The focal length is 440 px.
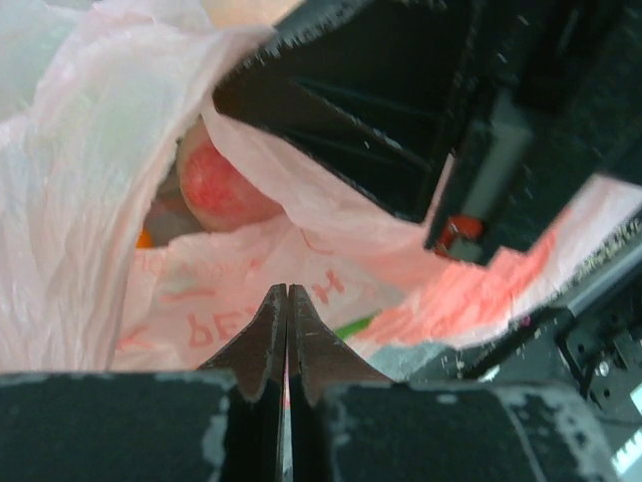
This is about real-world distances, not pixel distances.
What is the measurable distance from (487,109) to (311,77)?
0.166 feet

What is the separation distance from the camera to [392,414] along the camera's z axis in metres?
0.03

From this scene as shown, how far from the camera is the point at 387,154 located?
12.2 cm

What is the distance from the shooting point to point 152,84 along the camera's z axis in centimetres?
11.6

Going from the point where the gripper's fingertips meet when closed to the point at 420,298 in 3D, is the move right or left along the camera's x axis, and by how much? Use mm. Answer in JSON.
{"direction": "right", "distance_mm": 48}

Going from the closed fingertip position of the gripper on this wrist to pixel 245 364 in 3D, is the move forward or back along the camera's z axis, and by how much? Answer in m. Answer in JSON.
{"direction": "back", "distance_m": 0.066}

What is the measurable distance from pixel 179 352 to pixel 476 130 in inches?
5.98

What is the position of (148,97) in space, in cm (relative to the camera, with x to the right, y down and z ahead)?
(-4.7, -3.9, 11.6)

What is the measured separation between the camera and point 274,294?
0.13 m

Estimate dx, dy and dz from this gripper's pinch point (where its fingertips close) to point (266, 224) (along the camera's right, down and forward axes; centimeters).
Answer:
(-1.4, -2.7, 5.5)

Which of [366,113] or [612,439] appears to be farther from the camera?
[612,439]

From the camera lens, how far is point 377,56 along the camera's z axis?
9.9 cm

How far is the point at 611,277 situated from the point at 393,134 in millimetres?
339

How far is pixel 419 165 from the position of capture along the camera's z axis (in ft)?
0.37

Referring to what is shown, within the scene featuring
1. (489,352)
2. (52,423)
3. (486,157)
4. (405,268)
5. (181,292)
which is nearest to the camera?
(52,423)

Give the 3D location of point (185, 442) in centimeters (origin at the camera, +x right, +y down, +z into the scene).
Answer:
(-1.0, 1.4, 3.0)

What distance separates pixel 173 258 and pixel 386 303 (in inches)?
3.77

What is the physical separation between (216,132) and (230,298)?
0.08 meters

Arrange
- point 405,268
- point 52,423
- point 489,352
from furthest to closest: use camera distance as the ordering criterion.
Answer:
point 489,352, point 405,268, point 52,423

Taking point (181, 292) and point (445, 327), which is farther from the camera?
point (181, 292)

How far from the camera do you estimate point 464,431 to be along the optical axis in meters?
0.03

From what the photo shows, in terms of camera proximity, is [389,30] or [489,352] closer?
[389,30]

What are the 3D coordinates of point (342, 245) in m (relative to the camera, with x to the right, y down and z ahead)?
(0.008, 0.002, 0.171)

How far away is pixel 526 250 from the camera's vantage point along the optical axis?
0.325ft

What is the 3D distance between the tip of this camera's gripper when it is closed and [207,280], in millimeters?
61

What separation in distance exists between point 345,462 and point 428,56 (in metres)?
0.09

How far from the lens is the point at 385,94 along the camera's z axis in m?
0.11
